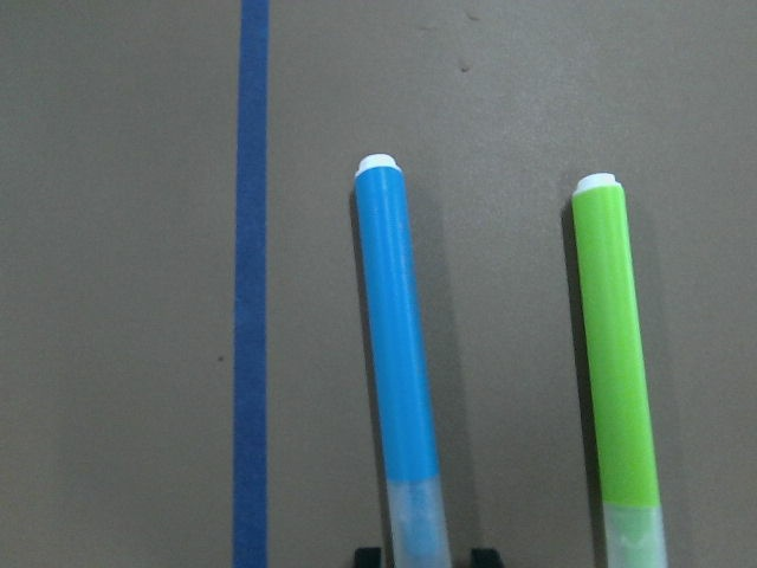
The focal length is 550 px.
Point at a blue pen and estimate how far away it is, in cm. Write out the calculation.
Position in the image: (411, 462)
Edge pixels: (374, 365), (423, 359)
Span in the image = √((423 - 374)² + (365 - 359)²) = 49 px
Physical span ≈ 1.4 cm
Depth = focal length · physical span / span in the image = 550 · 1.4 / 49 = 15.7 cm
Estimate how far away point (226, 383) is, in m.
0.167
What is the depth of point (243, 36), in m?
0.193
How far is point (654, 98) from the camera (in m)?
0.186
